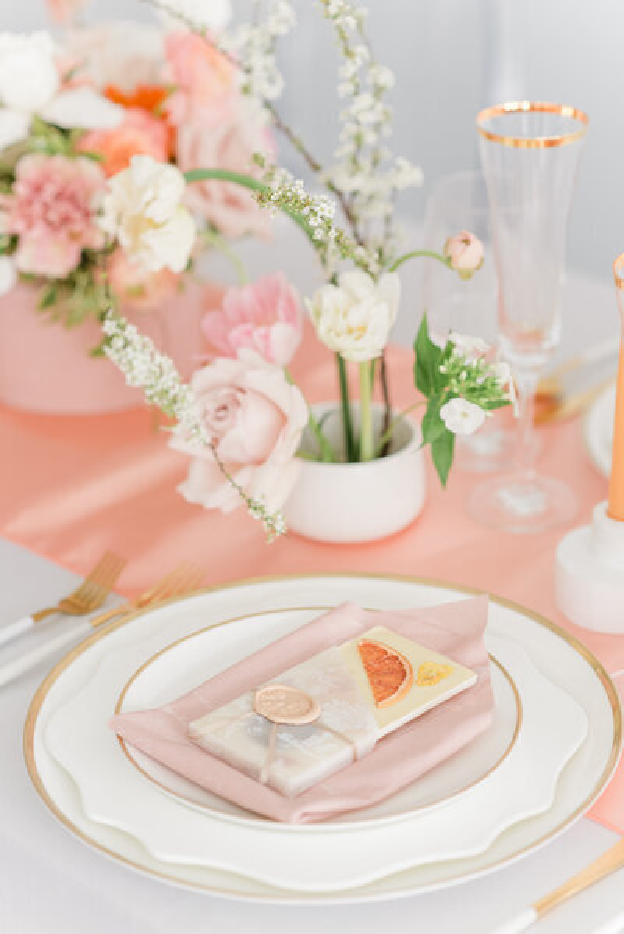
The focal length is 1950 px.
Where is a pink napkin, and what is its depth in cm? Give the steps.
Position in the image: (361, 774)
Edges: (148, 755), (489, 674)
Size in pixels = √((489 - 148)² + (755 - 674)²) = 350 px
Real size ≈ 17.3 cm
Distance = focal length × real size / size in pixels = 1950 × 17.3 / 350 = 96.4 cm
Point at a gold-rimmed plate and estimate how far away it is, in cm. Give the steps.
Position in the image: (400, 805)
Edges: (119, 699), (503, 761)
Size in pixels = √((503 - 119)² + (761 - 699)²) = 389 px
Real size ≈ 19.3 cm
Distance = focal length × real size / size in pixels = 1950 × 19.3 / 389 = 96.7 cm
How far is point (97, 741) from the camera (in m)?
0.980
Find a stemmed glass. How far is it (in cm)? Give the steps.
Position in the image: (529, 283)
Edges: (523, 529), (532, 105)
Size in pixels = √((532 - 523)² + (529 - 105)²) = 424 px
Real size ≈ 25.5 cm
Distance = focal length × real size / size in pixels = 1950 × 25.5 / 424 = 117.3 cm
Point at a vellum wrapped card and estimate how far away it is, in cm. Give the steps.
Position in the image: (329, 708)
Edges: (211, 752), (454, 661)
Size in pixels = √((454 - 211)² + (752 - 661)²) = 259 px
Real size ≈ 12.8 cm
Distance = focal length × real size / size in pixels = 1950 × 12.8 / 259 = 96.4 cm
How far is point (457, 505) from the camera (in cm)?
128.3
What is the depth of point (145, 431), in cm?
141.1
